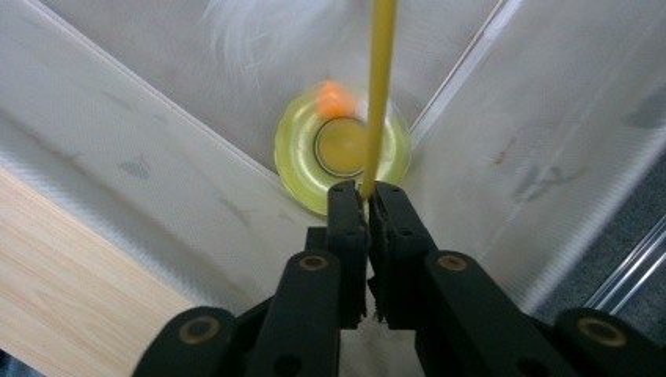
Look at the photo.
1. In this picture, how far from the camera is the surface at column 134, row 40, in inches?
Roughly 10.2 in.
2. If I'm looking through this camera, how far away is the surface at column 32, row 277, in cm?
Roughly 28.7 cm.
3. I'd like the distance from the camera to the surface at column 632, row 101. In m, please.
Roughly 0.083 m.
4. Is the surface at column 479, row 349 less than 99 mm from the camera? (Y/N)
Y.
